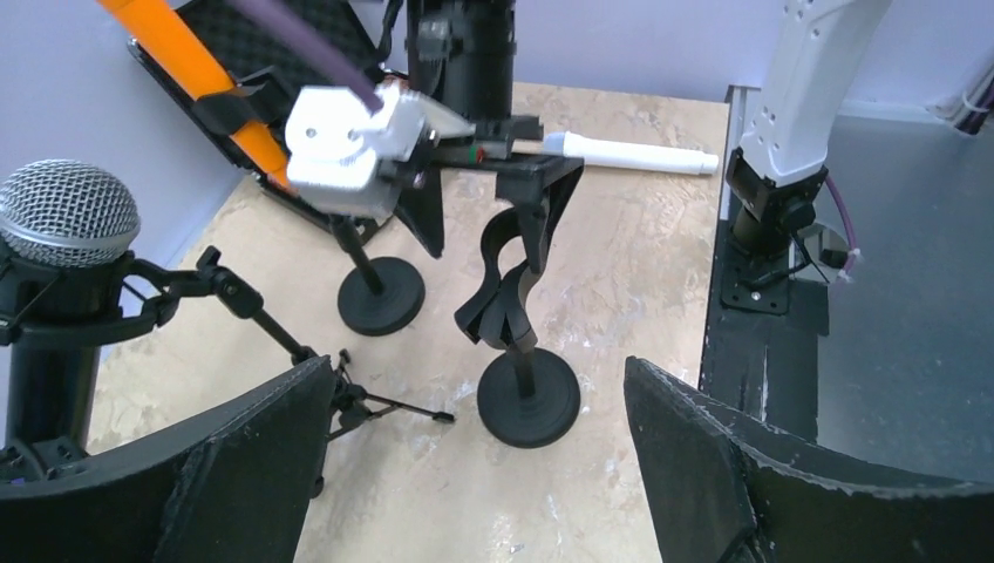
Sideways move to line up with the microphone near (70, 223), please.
Left 18.3 cm.
